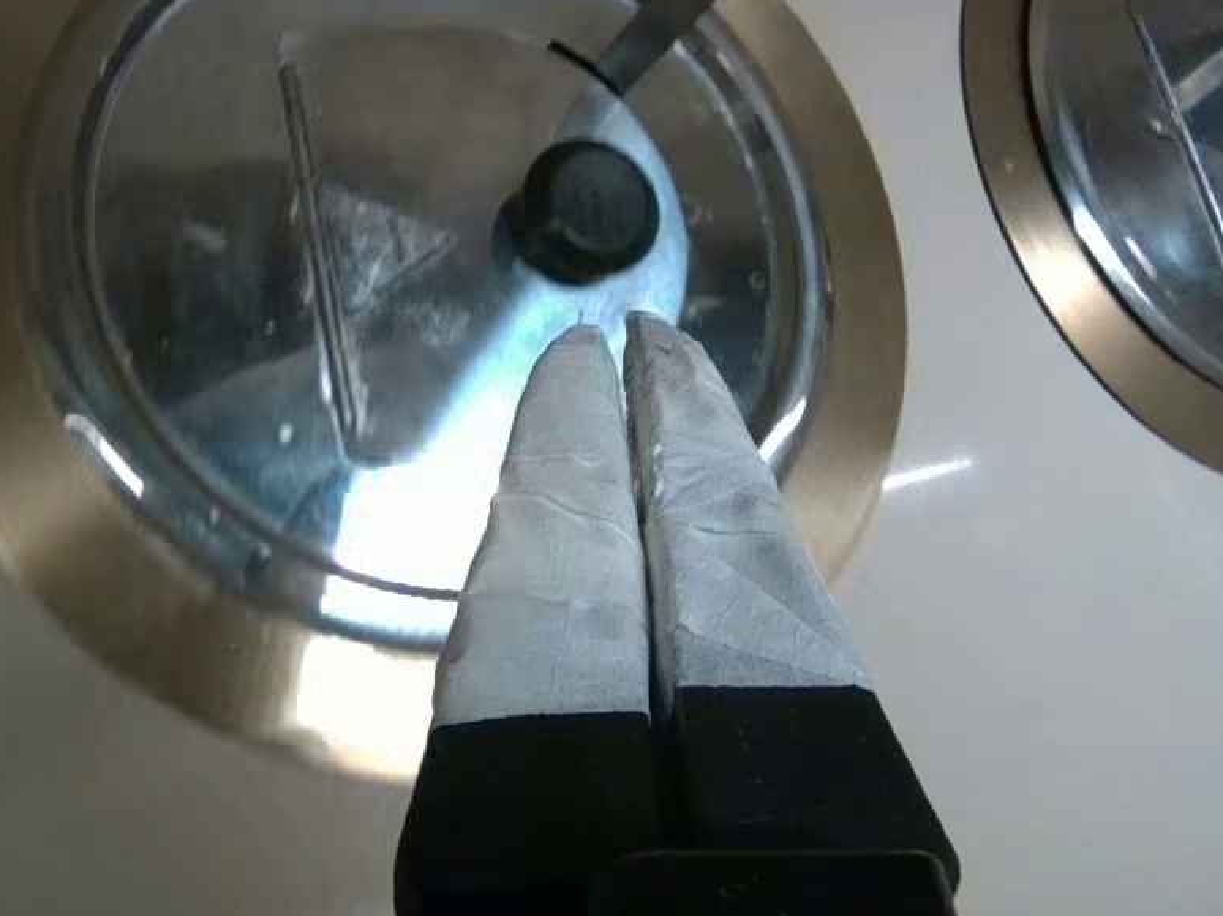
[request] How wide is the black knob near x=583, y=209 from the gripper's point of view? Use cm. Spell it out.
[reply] Four centimetres
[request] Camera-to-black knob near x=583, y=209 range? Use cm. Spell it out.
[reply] Thirty-two centimetres
